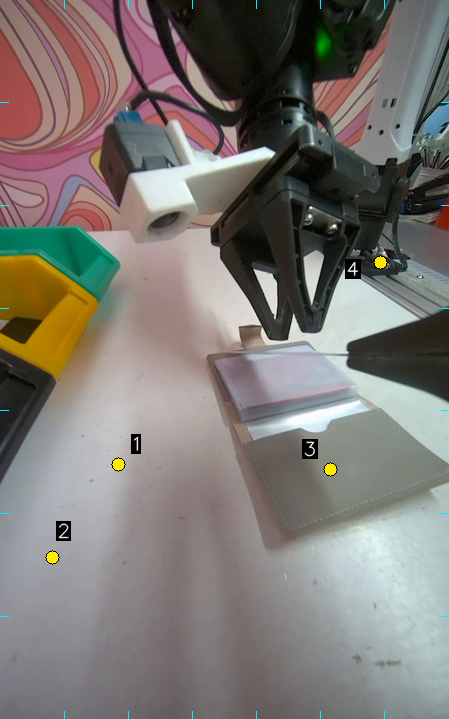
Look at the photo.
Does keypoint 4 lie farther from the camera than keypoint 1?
Yes
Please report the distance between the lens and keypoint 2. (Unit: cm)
12.5
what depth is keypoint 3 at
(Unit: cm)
15.4
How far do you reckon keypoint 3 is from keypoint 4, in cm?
41.3
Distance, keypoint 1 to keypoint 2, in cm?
5.1
